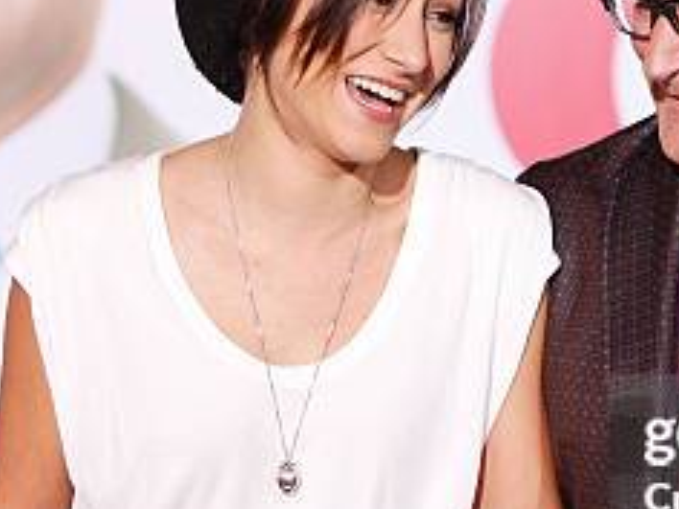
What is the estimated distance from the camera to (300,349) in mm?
1912

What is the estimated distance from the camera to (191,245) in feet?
6.41

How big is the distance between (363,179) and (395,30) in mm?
194

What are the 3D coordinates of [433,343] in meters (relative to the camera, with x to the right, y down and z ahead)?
(0.08, 0.08, 1.93)

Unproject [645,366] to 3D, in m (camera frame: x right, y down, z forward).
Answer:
(0.29, 0.11, 2.02)

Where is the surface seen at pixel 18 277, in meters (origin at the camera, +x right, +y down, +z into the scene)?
(-0.29, 0.02, 1.94)

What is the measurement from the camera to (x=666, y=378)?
2.03 meters

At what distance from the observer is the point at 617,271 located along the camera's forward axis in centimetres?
207

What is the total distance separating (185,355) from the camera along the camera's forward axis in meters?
1.90

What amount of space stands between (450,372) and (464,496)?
0.12 metres

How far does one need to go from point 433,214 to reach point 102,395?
347 millimetres

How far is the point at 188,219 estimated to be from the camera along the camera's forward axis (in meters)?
1.97

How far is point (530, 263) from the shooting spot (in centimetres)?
201

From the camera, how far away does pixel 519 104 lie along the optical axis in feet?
12.2

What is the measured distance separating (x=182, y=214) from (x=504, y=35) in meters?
1.81

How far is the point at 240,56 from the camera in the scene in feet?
6.31

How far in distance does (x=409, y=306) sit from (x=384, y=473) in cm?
15

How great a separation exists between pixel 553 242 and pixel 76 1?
1681 mm
